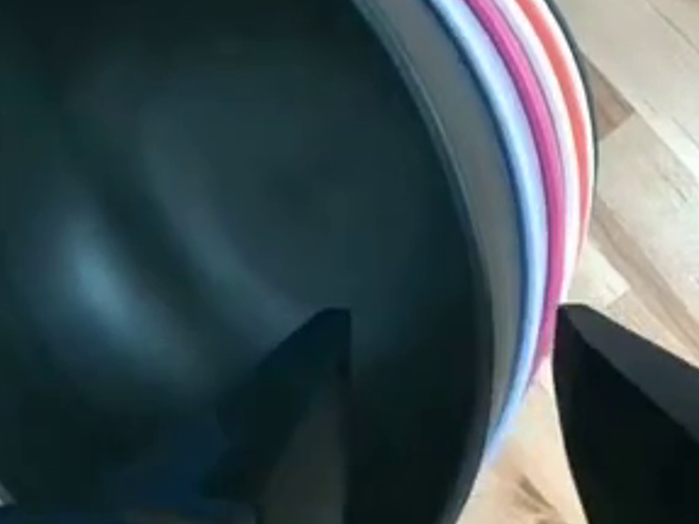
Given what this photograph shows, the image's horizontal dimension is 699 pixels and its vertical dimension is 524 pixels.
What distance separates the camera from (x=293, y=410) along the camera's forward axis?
75 mm

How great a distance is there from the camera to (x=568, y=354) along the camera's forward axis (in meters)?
0.098

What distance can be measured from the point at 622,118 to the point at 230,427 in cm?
23.1

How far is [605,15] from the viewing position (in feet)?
0.847

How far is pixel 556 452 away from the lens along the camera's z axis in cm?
32.0

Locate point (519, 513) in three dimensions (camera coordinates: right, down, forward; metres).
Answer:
(0.072, 0.105, 0.335)

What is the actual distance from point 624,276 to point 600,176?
0.038m

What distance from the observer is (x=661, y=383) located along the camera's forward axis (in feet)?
0.257

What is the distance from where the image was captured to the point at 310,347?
0.092 m

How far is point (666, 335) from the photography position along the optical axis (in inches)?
11.34

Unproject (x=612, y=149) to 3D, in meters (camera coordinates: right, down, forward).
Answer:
(0.093, -0.040, 0.273)

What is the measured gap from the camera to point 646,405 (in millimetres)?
74

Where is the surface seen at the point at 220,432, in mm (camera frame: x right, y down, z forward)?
(-11, 15, 71)

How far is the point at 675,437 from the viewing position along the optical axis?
0.069 m
